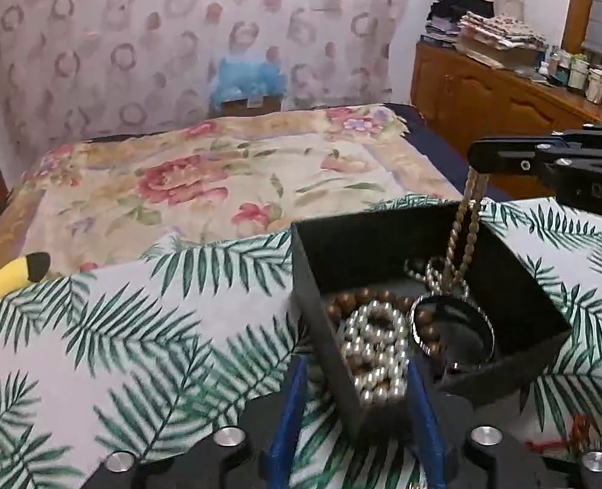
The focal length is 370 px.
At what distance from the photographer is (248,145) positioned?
45.41 inches

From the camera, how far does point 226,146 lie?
1.157 meters

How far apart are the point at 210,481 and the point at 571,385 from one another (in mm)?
238

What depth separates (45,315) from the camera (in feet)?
0.798

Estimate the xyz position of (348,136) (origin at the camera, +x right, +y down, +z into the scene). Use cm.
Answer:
(15.4, -36.6, 121.9)

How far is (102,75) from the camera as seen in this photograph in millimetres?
1592

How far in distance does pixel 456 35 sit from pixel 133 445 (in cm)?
212.0

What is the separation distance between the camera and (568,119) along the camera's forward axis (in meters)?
1.077

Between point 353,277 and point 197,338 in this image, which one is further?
point 353,277

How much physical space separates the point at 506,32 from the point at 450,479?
5.935 feet

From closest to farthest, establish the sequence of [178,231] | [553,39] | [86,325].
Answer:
[86,325], [178,231], [553,39]

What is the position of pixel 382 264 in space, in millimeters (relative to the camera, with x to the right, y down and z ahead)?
(58, 14, 260)

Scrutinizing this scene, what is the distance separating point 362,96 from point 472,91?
25.54 inches

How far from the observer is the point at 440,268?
25.9 cm

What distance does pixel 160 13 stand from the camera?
150.8cm

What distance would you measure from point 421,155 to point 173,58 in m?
1.367

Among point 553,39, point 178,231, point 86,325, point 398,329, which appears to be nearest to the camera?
point 398,329

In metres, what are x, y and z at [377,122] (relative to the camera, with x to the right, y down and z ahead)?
(0.270, -0.457, 1.309)

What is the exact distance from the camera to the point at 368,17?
1.744m

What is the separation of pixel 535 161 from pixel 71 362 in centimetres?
30.1

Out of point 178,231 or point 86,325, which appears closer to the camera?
point 86,325

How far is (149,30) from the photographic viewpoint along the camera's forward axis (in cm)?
154.3

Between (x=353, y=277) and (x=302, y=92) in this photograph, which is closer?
(x=353, y=277)
